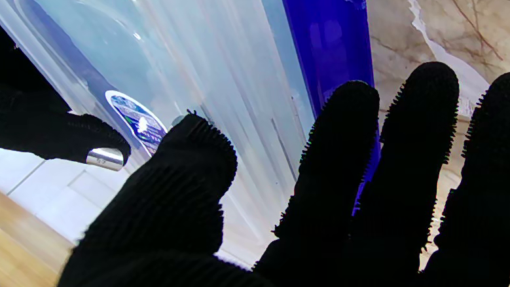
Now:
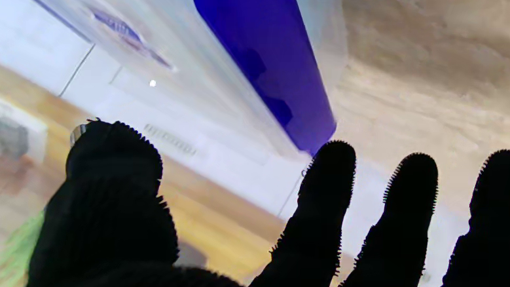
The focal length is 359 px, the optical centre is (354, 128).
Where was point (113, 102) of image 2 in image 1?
[63, 206]
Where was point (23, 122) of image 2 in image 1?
out of view
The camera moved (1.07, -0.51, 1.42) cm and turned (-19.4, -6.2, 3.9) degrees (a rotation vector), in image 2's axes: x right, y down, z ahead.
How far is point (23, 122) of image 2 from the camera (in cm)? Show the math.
Same point in image 1: out of view, so can't triangulate
Estimated depth ≈ 48.0 cm
